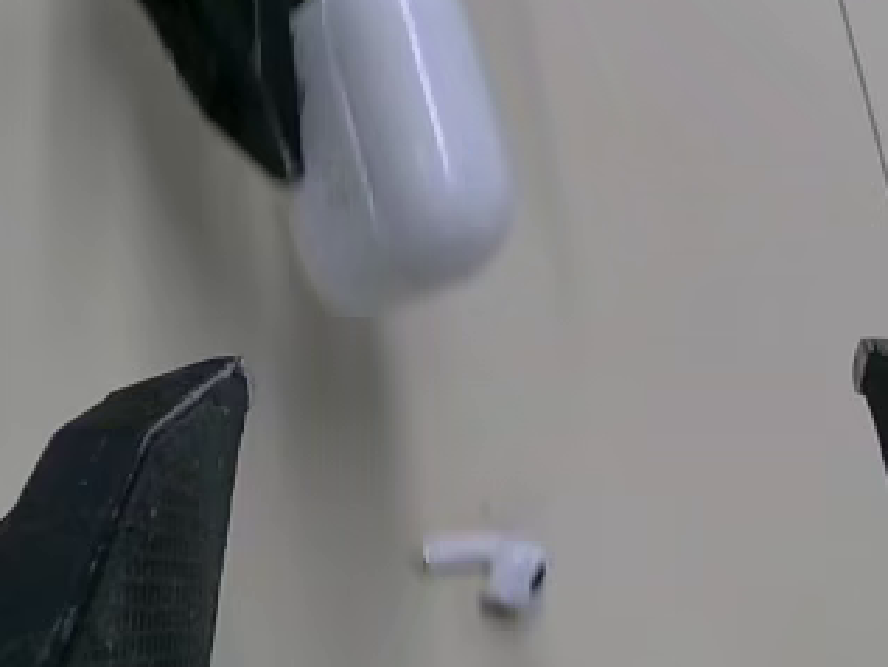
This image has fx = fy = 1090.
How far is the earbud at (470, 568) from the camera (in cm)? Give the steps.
Real size: about 2.8 cm
Opposite edges: (423, 558), (541, 584)
Apparent size = sqrt((541 - 423)^2 + (584 - 558)^2) = 121 px
Distance = focal length * real size / apparent size = 1090 * 2.8 / 121 = 25.2 cm
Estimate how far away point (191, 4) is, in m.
0.173
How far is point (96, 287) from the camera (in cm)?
24.2
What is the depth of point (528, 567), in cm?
25.1
